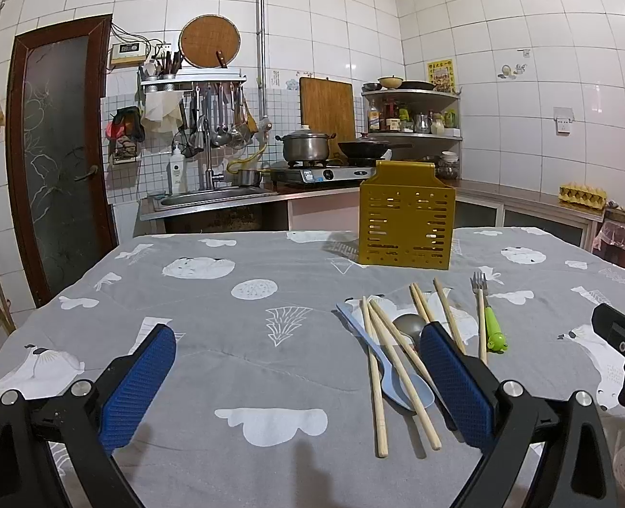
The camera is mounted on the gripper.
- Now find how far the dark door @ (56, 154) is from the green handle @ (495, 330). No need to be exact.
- Roughly 74 inches
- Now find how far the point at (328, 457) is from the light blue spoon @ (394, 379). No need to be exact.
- Roughly 4 inches
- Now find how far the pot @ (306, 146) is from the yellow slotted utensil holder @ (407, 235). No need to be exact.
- Roughly 45 inches
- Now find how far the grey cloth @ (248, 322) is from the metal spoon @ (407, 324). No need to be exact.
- Roughly 7 inches
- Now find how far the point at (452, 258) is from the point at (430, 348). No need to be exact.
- Roughly 17 inches
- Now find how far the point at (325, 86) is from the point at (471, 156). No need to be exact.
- Roughly 46 inches
